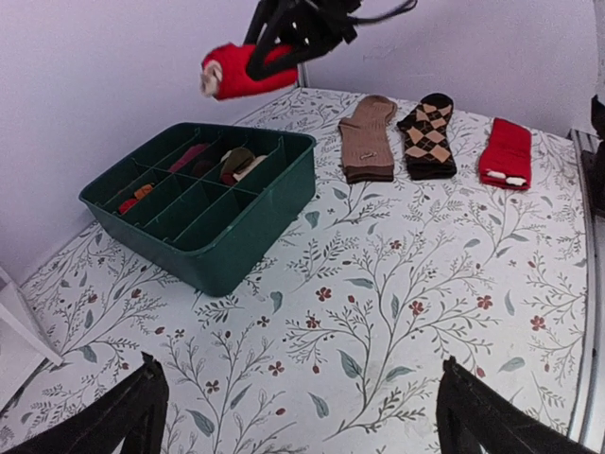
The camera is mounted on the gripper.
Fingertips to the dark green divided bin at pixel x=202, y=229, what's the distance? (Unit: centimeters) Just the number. 28
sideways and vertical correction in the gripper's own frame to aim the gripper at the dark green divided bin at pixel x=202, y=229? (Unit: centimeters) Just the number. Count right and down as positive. [-11, 7]
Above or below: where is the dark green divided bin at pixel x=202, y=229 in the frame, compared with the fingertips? above
